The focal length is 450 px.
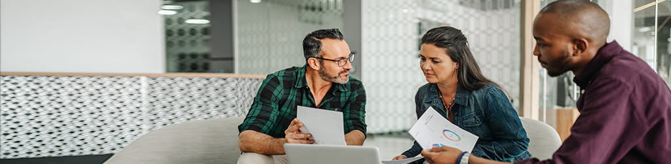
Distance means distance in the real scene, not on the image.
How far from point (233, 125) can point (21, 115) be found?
8.71ft

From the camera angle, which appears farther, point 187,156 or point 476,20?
point 476,20

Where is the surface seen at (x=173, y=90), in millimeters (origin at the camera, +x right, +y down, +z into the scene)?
(-1470, 81, 4086)

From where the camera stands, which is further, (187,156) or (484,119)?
(187,156)

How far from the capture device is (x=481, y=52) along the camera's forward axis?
5078 mm

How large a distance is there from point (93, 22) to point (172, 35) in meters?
2.32

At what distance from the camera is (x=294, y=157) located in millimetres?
1320

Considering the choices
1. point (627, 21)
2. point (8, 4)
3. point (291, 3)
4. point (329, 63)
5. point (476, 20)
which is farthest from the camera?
point (291, 3)

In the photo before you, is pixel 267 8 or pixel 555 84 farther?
pixel 267 8

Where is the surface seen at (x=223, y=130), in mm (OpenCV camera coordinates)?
(-536, 230, 2141)

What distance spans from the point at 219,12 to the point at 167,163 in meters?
5.13

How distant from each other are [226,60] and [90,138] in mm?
3144

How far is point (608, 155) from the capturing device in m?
0.93

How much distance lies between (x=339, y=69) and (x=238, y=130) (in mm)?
648

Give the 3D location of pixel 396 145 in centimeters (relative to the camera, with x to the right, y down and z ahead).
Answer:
(68, 72, 504)

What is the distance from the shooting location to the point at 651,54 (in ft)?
7.84

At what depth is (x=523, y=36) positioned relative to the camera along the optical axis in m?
3.19

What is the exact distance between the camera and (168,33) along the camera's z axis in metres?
7.05

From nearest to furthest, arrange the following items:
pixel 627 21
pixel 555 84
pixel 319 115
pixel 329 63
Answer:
pixel 319 115
pixel 329 63
pixel 627 21
pixel 555 84

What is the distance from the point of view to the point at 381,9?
18.9 feet

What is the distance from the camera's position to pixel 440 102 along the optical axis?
1.66 metres

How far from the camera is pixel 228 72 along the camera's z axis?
689 cm

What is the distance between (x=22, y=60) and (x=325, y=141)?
4.16 m
